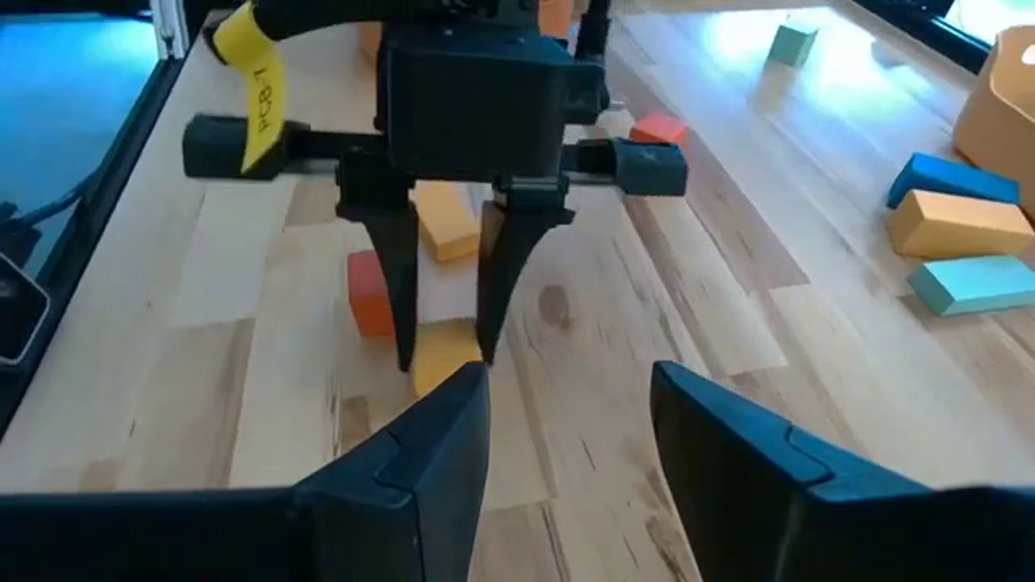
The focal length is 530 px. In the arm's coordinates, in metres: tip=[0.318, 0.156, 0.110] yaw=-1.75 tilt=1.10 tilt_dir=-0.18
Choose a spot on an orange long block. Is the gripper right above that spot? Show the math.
Orange long block: pixel (943, 225)
Spot straight below the gripper: (552, 558)
Gap right in the picture ≈ 0.233 m
Gap up in the picture ≈ 0.175 m
Picture right, in the arm's axes = (cos(yaw), sin(yaw)) = (cos(-1.75), sin(-1.75)) = (-0.178, -0.984)
Picture up, in the arm's axes = (-sin(yaw), cos(yaw)) = (0.984, -0.178)
Move = gap right * picture right + gap up * picture up = 0.233 * (-0.178, -0.984) + 0.175 * (0.984, -0.178) = (0.131, -0.260) m
Target = tip + move = (0.318, 0.156) + (0.131, -0.260) = (0.449, -0.104) m
Distance to move = sqrt(0.131^2 + (-0.260)^2) = 0.291 m
Lined up (within 0.02 m)? 0.291 >= 0.02, so no
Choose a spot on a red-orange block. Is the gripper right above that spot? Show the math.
Red-orange block: pixel (367, 290)
Spot straight below the gripper: (552, 558)
Gap right in the picture ≈ -0.085 m
Gap up in the picture ≈ 0.108 m
Picture right, in the arm's axes = (cos(yaw), sin(yaw)) = (cos(-1.75), sin(-1.75)) = (-0.178, -0.984)
Picture up, in the arm's axes = (-sin(yaw), cos(yaw)) = (0.984, -0.178)
Move = gap right * picture right + gap up * picture up = -0.085 * (-0.178, -0.984) + 0.108 * (0.984, -0.178) = (0.121, 0.064) m
Target = tip + move = (0.318, 0.156) + (0.121, 0.064) = (0.439, 0.220) m
Distance to move = sqrt(0.121^2 + 0.064^2) = 0.137 m
Lined up (within 0.02 m)? 0.137 >= 0.02, so no
